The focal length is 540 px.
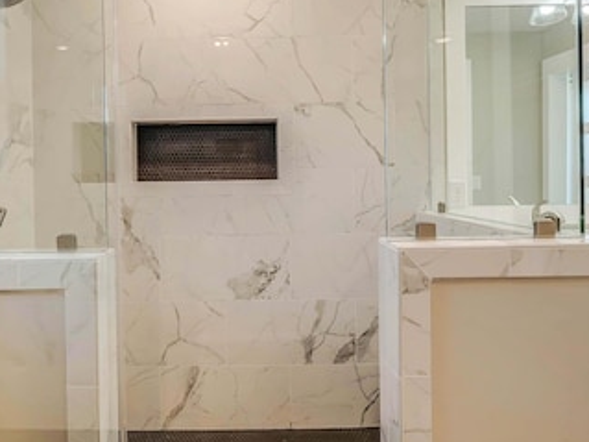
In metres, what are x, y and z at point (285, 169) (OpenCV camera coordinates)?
(-0.05, -0.25, 2.56)

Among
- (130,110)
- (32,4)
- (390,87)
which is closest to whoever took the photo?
(32,4)

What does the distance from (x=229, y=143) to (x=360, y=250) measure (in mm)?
804

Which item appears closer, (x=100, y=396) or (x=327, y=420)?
(x=100, y=396)

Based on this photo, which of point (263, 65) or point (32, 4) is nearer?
point (32, 4)

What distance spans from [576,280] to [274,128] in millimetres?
1467

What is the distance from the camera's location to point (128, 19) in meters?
2.44

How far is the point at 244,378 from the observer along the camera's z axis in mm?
2623

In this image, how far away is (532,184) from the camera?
1619mm

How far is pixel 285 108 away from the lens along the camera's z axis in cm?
253

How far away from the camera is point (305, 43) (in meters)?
2.51

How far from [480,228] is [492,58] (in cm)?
60

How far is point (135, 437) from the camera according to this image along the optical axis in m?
2.53

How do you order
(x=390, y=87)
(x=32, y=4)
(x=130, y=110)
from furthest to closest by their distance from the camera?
1. (x=130, y=110)
2. (x=390, y=87)
3. (x=32, y=4)

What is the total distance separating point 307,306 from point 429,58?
1.33 m

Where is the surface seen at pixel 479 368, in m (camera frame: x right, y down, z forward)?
(0.46, 0.37, 1.45)

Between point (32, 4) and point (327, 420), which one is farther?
point (327, 420)

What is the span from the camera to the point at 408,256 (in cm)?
138

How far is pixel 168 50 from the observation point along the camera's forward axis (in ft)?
8.09

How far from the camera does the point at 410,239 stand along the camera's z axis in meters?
1.52

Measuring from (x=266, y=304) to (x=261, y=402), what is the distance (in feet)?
1.52

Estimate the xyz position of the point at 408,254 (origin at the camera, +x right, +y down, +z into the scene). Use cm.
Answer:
(28, 8, 139)

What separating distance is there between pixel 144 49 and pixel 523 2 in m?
1.62
